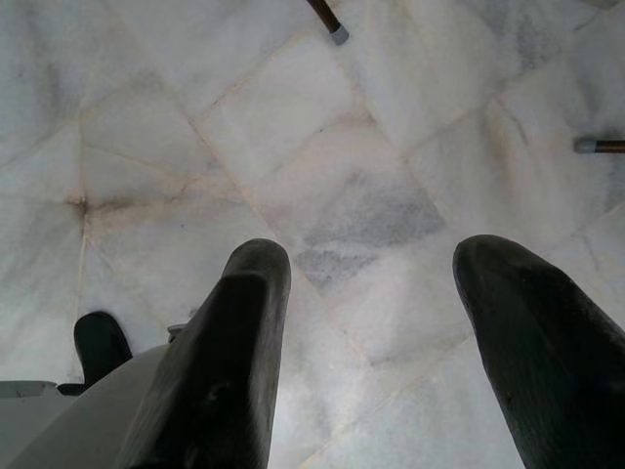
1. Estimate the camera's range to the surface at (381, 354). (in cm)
Approx. 67.6 cm
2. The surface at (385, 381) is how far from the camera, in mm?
Approx. 674 mm
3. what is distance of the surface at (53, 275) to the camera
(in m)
Approx. 0.629 m
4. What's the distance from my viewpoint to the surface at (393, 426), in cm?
Approx. 67.3 cm
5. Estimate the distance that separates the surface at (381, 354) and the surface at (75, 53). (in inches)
Approx. 28.1 in
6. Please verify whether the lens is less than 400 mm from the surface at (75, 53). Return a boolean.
False
